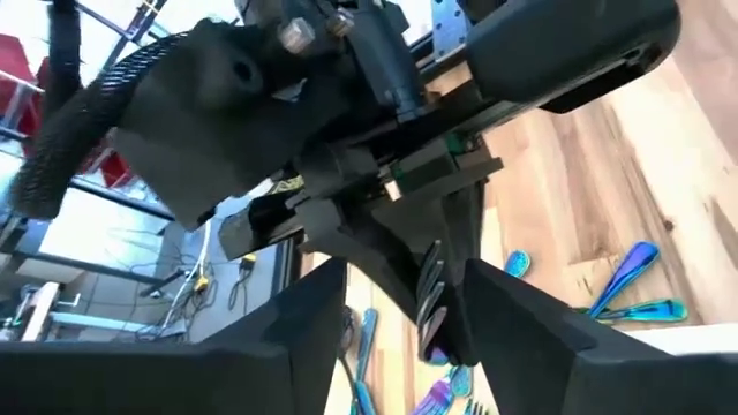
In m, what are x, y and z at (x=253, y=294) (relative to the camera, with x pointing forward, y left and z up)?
(1.983, 0.635, -0.444)

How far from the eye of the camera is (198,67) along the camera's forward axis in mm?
80

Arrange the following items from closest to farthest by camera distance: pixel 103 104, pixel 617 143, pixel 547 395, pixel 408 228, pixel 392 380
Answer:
pixel 547 395 < pixel 103 104 < pixel 408 228 < pixel 617 143 < pixel 392 380

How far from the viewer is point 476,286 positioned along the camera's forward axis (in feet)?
0.30

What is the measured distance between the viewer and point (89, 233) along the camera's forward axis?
8.193 ft

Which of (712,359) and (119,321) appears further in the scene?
(119,321)

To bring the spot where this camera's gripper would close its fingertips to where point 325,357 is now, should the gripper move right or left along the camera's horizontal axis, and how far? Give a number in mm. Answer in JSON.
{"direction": "left", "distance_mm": 20}

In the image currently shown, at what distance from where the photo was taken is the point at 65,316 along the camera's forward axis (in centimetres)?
219.1

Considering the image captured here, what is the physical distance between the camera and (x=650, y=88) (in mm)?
335

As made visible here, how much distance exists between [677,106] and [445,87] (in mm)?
268

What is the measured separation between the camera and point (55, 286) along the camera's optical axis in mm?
1984

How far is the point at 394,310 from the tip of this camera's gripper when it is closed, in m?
0.34

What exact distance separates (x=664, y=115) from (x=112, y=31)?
3.57 meters

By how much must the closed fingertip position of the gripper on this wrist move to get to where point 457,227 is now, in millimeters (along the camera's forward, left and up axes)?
(24, -20, 13)

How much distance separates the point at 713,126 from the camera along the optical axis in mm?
293

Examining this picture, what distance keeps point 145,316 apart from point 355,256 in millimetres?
3023

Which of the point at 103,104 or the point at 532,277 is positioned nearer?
the point at 103,104

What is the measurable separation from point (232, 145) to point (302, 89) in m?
0.02

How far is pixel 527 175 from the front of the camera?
0.38 meters

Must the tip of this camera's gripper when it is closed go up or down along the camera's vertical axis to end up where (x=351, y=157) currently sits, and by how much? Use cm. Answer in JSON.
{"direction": "up", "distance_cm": 3.6}

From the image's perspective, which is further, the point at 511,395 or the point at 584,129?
the point at 584,129

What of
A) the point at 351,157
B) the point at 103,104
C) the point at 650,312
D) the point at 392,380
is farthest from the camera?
the point at 392,380

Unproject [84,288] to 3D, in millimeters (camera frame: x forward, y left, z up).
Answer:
(2455, 1913, -517)

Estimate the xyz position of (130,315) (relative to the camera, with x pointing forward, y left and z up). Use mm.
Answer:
(2547, 1664, -718)

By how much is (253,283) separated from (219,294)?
0.35 meters

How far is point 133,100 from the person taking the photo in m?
0.09

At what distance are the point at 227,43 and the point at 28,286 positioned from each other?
297.5cm
